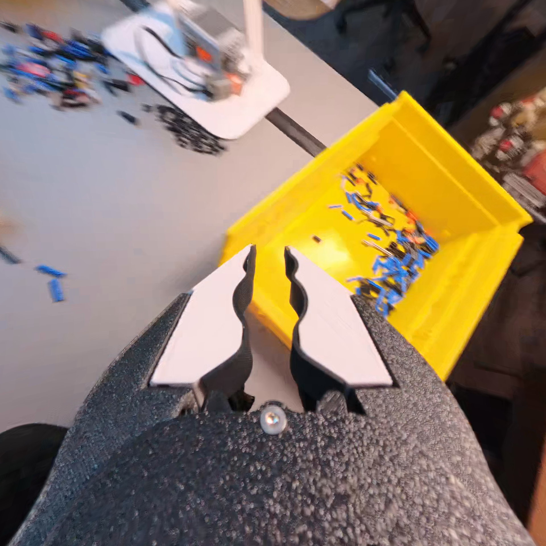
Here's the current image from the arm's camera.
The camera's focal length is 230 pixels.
Need depth of point <44, 37> from the camera. A rough figure will do. Tell me briefly.
Approximately 0.29 meters.

delta depth point <301, 159> vs point <28, 351>? A rough figure will do. Tell me briefly.
0.12 meters farther.

Depth comparison between point <51, 111> and point <162, 496>: which is farther? Tell me briefly.
I think point <51, 111>.

Of point <24, 210> and point <321, 384>, which lies nearer to the camera? Tell me briefly.
The nearer one is point <321, 384>.

Find the distance between point <162, 496> and point <28, 351>. A rough figure will do. Tell me briefly.
Just about 0.28 meters.

